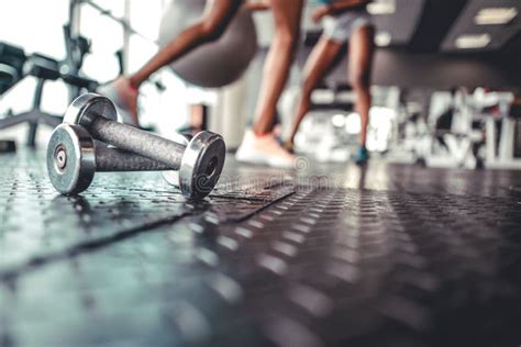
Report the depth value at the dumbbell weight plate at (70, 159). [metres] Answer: The camera is 0.653 metres from the dumbbell weight plate at (70, 159).
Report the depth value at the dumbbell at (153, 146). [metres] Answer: The camera is 0.672 metres from the dumbbell at (153, 146).
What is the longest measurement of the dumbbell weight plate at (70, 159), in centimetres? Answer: About 7.3 centimetres.
